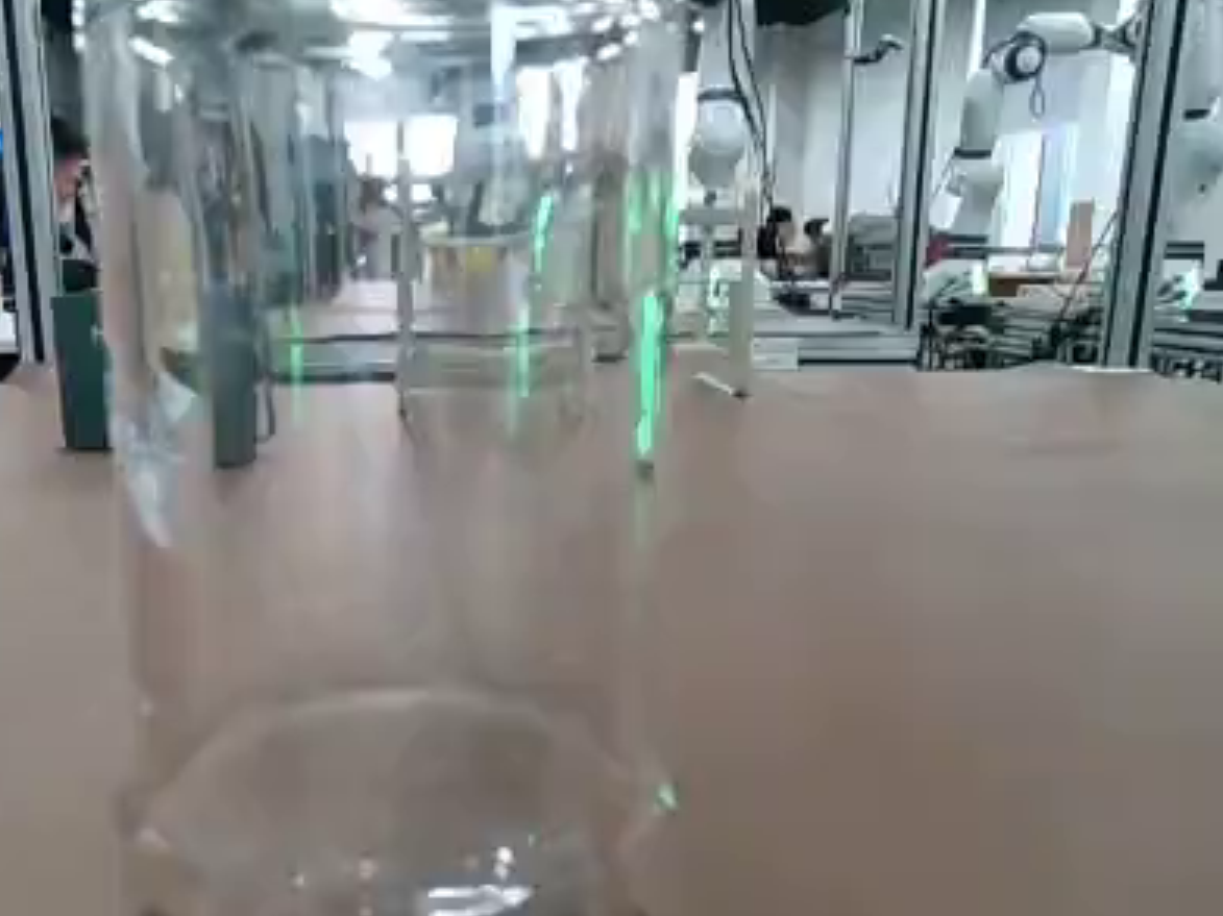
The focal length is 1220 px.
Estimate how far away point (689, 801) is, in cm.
28.7
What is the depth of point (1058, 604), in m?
0.444
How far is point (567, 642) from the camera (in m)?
0.119
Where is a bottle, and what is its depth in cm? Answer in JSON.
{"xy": [405, 32], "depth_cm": 10.1}
